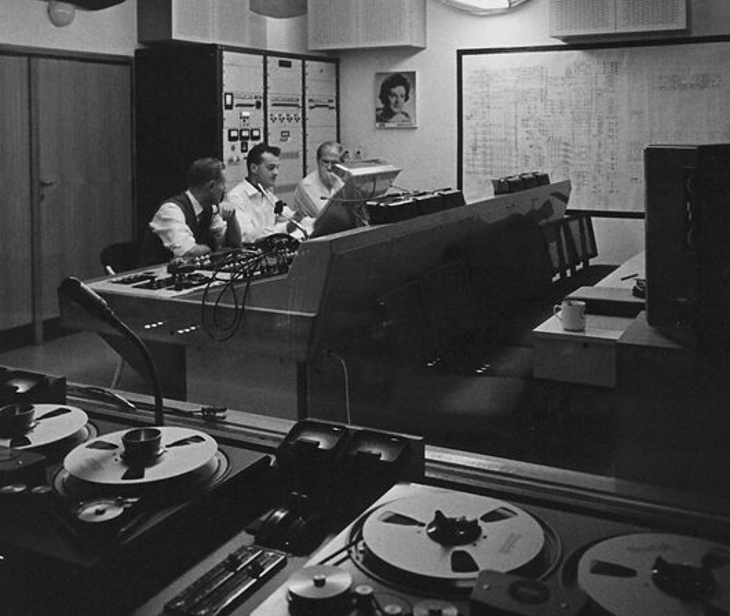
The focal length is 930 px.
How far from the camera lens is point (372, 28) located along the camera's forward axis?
23.0 ft

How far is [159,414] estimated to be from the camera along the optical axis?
1365mm

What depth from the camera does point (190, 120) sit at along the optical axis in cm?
617

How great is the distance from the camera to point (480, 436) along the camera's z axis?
11.0ft

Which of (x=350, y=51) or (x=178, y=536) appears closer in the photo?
(x=178, y=536)

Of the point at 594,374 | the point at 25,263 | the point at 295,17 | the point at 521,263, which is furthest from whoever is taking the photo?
the point at 295,17

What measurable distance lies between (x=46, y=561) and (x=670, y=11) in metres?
6.03

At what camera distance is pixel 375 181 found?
3933mm

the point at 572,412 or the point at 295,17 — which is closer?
the point at 572,412

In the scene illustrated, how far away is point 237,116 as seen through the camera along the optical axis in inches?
247

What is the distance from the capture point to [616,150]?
6.62 m

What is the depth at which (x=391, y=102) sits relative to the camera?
732 cm

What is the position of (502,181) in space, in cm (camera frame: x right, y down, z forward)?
(71, -66, 482)

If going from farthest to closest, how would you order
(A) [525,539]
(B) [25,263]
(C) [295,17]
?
1. (C) [295,17]
2. (B) [25,263]
3. (A) [525,539]

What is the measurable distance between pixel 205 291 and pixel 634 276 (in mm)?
1736

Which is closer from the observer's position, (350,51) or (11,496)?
(11,496)

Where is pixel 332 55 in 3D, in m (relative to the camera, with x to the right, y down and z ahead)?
(-0.26, -2.03, 7.45)

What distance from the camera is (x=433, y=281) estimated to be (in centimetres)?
373

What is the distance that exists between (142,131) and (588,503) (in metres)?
5.66

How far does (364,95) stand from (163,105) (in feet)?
6.11

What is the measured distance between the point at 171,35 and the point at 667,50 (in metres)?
3.34

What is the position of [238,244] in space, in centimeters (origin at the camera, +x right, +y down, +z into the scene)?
(-68, -34, 504)

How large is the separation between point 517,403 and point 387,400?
50cm
